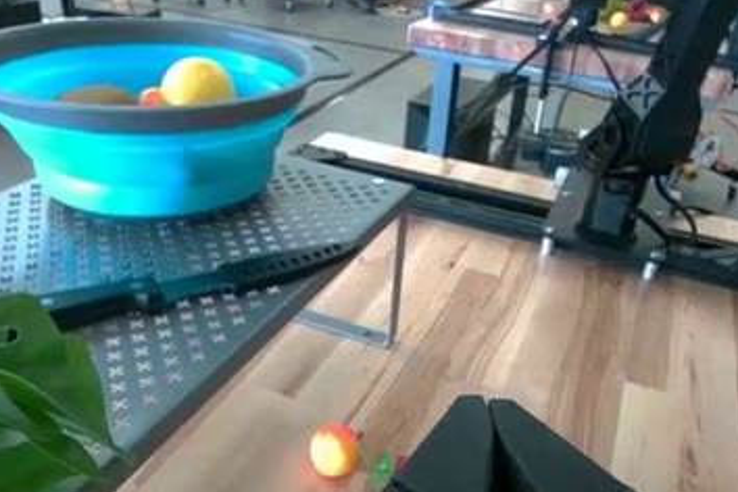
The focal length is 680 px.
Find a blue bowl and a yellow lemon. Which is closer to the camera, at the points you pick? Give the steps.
Blue bowl: at (136, 161), depth ≈ 35.6 cm
Yellow lemon: at (197, 80), depth ≈ 40.5 cm
Depths: 35.6 < 40.5
Closer: blue bowl
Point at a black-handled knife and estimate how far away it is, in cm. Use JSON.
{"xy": [90, 305], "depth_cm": 31.3}
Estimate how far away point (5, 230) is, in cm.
37.7
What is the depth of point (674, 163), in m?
0.65
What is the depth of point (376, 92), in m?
3.81
